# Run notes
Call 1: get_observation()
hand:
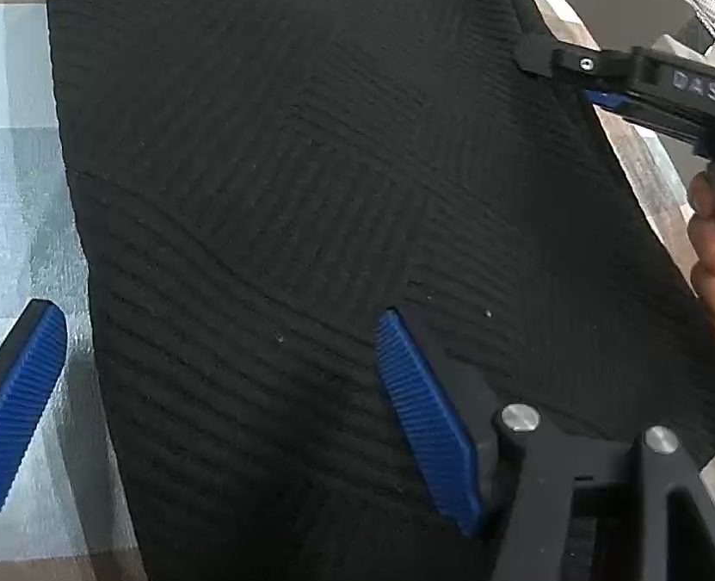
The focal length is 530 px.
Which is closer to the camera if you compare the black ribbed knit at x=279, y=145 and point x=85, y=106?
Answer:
point x=85, y=106
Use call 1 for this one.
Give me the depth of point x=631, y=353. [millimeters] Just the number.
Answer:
250
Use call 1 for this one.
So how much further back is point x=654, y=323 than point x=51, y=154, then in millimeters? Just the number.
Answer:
105
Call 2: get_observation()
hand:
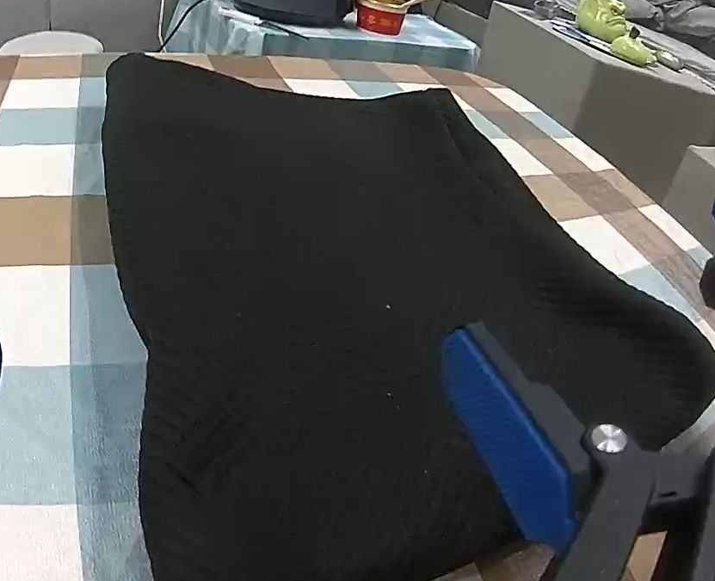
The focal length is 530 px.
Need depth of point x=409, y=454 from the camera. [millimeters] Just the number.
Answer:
221
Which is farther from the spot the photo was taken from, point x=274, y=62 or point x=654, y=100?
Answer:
point x=654, y=100
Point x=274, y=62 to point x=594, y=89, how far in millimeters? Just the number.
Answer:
580
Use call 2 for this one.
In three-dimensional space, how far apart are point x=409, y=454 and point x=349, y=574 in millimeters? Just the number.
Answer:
60
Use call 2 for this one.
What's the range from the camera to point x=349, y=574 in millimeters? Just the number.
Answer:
177
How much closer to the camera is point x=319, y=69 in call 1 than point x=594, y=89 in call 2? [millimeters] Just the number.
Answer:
613
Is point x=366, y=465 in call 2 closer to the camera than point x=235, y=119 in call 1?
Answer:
No.
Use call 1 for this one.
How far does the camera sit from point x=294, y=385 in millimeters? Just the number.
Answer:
150
